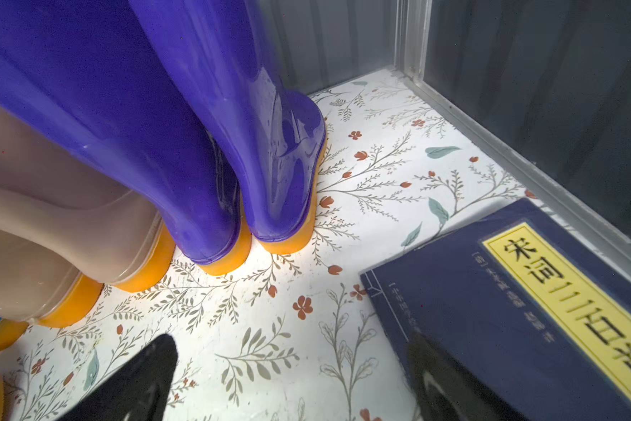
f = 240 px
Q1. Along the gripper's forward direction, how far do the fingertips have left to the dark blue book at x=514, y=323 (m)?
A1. 0.038 meters

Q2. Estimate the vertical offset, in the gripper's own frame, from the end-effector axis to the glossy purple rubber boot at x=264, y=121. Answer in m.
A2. 0.069 meters up

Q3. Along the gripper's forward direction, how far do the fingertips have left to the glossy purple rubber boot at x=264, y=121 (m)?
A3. 0.079 meters

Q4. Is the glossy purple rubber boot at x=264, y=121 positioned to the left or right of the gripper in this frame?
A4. Left

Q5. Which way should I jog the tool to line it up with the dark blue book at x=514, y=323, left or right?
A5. Right

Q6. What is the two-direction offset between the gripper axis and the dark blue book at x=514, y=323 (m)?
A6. 0.129 meters right, then 0.031 meters down

